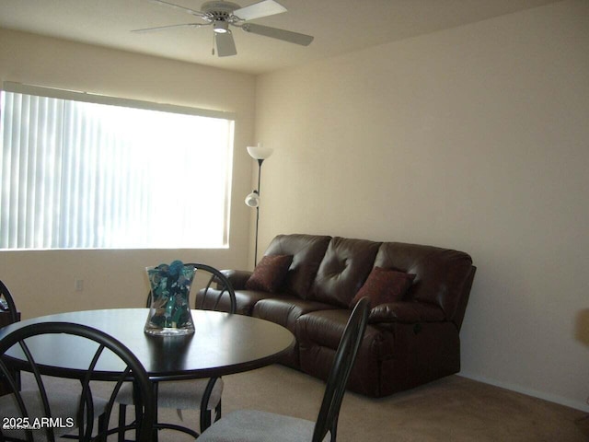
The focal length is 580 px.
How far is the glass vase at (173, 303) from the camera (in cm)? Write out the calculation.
Edges: (173, 260), (172, 336)
Actual span ≈ 27.8 cm
Span in the image = sqrt((173 - 172)^2 + (336 - 260)^2) = 76 px
Depth = focal length * actual span / span in the image = 580 * 27.8 / 76 = 212.2 cm
